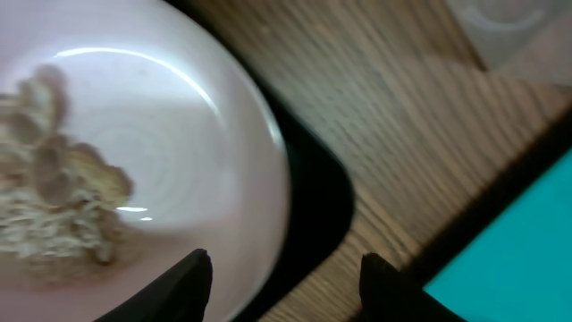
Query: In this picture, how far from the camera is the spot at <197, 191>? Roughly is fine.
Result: around 0.13m
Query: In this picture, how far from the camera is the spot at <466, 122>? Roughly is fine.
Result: around 0.15m
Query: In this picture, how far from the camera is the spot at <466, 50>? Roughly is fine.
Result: around 0.14m
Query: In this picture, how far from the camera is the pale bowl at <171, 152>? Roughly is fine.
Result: around 0.12m
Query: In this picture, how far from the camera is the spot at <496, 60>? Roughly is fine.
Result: around 0.14m
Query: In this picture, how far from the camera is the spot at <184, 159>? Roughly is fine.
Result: around 0.12m
